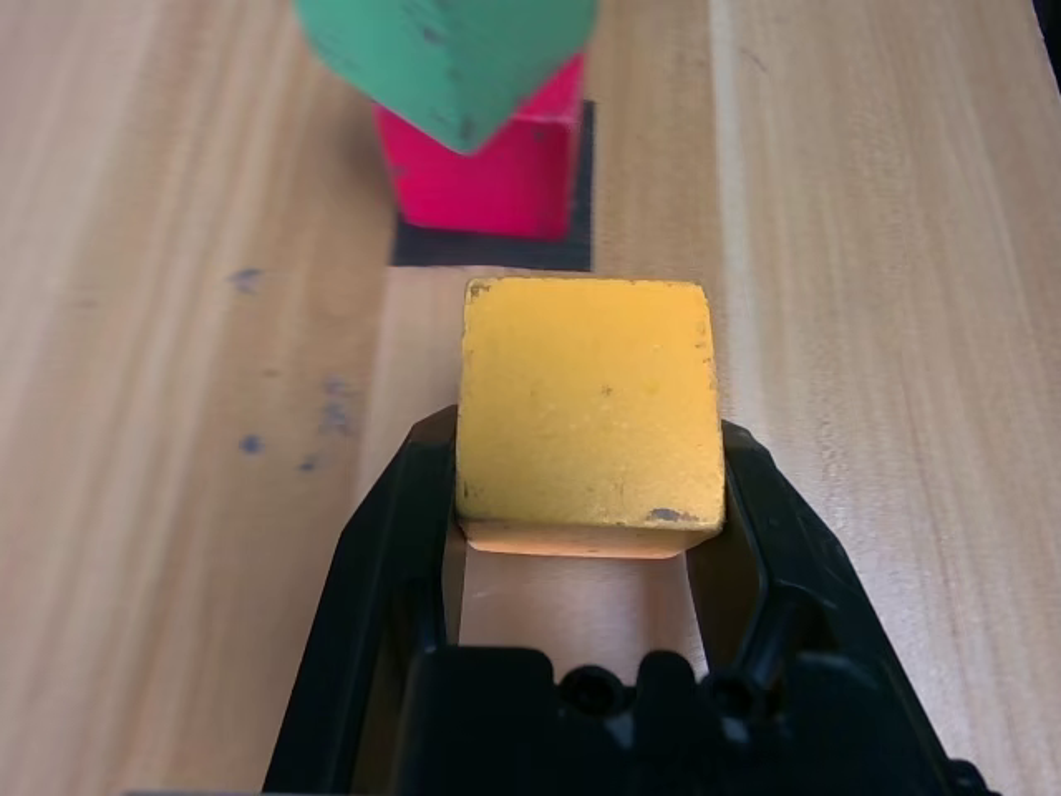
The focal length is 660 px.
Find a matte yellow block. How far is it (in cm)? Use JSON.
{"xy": [591, 431], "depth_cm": 9.2}
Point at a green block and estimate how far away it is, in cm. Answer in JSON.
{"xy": [451, 65], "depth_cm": 10.3}
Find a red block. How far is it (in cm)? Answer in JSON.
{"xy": [509, 189], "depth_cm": 14.6}
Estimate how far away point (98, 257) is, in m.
0.164
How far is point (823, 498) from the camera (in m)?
0.136
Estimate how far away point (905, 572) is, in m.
0.130
